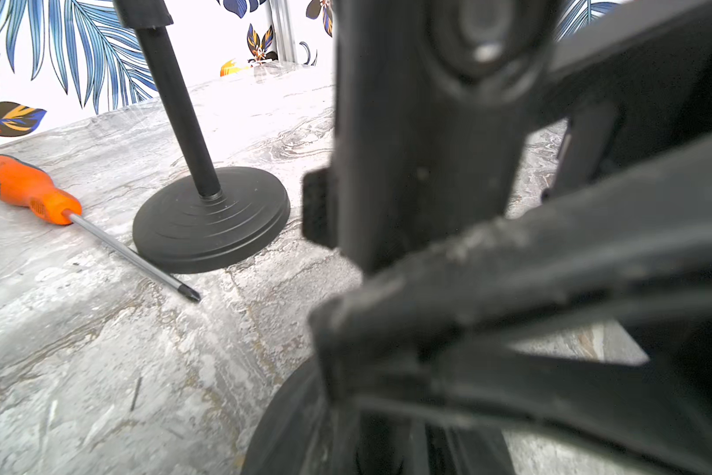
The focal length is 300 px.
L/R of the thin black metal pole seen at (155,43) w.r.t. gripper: Left
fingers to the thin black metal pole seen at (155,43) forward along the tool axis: 126 millimetres
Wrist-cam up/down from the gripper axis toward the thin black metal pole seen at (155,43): Up
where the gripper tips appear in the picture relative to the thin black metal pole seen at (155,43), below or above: Below
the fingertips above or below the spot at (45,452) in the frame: Above
